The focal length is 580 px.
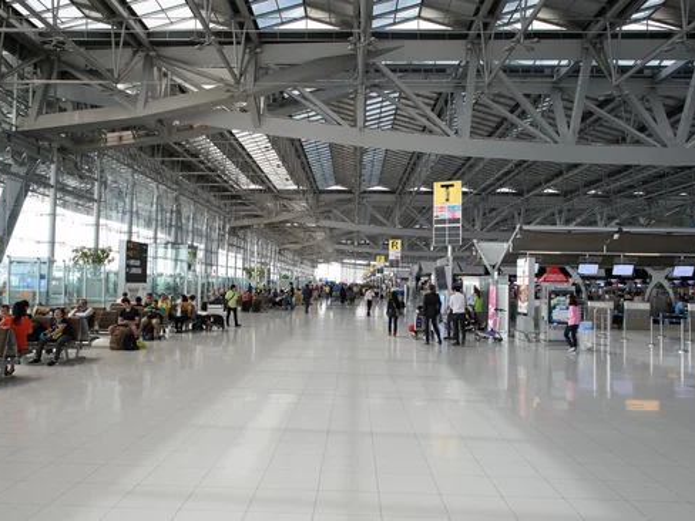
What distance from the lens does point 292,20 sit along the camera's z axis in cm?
1393

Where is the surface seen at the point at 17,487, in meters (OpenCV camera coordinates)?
(-2.59, 1.79, 4.58)

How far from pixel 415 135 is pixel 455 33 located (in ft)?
8.71

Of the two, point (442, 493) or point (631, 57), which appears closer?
point (442, 493)

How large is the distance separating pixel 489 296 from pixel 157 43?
43.0 feet

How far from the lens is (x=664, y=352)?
15906mm

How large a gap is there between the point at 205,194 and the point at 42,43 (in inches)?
960

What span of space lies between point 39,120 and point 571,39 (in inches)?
588

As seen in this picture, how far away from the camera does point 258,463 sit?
17.4 ft

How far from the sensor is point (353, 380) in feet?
33.4

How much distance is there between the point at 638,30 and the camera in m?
13.6

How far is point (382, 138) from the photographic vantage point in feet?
50.9

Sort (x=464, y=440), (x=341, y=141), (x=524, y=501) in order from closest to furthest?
(x=524, y=501), (x=464, y=440), (x=341, y=141)

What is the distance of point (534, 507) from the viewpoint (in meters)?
4.42

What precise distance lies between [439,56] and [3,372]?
11359 millimetres

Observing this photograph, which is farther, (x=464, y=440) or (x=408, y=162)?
(x=408, y=162)

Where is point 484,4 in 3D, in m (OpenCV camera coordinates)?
(2.94, -5.47, 12.54)

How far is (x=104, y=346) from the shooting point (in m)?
14.8

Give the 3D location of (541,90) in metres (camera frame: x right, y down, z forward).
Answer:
(5.43, -4.76, 16.40)

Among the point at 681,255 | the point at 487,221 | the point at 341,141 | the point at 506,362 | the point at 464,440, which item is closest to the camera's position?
the point at 464,440

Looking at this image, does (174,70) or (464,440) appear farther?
(174,70)

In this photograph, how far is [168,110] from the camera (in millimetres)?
15298

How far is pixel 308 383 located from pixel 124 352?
6.09 meters
